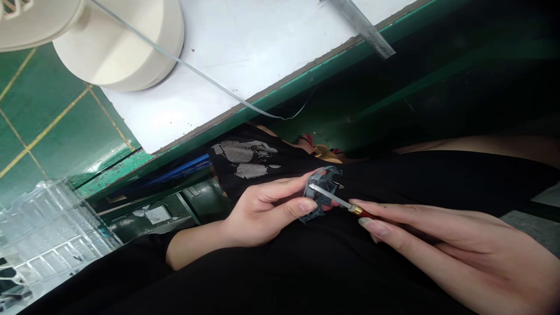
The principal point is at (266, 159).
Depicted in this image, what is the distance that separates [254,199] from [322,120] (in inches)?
34.02

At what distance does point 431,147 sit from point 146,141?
702 millimetres

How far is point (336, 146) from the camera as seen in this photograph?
34.43 inches

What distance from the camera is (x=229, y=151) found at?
0.387 metres

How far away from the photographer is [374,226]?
0.135 m

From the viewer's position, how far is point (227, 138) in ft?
1.324

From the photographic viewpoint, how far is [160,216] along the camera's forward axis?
134.9 centimetres

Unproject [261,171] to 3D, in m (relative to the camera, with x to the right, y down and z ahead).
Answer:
(-0.013, 0.041, 0.354)

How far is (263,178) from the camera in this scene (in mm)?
355

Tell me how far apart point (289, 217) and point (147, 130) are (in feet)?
0.985

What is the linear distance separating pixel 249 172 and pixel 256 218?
0.211 meters

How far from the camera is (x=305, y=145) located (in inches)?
27.06

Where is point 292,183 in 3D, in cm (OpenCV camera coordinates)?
(3.1, 3.8, 16.0)

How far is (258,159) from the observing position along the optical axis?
373 millimetres

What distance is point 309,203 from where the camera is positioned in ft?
0.473

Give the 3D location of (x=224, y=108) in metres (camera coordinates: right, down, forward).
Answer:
(-0.062, -0.101, 0.207)
